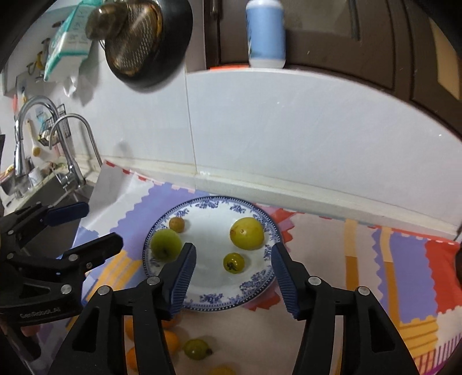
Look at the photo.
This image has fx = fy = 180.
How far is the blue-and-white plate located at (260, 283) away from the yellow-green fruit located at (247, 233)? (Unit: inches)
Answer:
2.7
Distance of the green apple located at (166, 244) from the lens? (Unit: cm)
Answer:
22.4
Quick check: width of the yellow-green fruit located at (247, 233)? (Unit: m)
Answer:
0.048
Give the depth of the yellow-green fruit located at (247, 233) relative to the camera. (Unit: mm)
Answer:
238
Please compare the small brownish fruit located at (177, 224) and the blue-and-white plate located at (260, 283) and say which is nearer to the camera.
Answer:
blue-and-white plate
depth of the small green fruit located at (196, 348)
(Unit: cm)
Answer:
13.3
